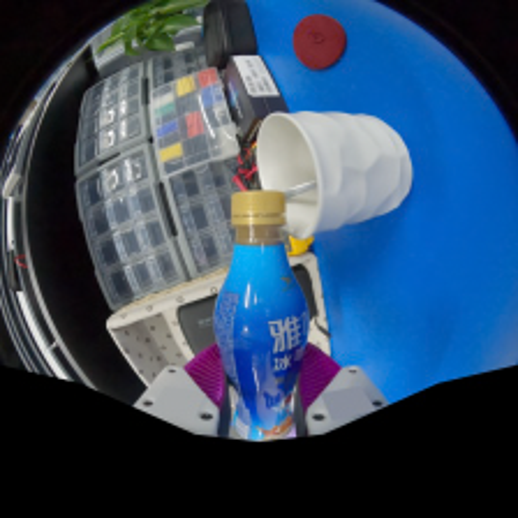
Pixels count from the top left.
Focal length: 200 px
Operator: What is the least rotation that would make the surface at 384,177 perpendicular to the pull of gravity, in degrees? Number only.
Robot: 89
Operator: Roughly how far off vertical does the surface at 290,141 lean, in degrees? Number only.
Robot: 13
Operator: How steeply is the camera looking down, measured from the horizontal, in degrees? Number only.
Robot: 14
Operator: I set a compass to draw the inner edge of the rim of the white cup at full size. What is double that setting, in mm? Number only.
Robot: 75
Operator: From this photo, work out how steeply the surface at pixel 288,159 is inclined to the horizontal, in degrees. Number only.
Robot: 74
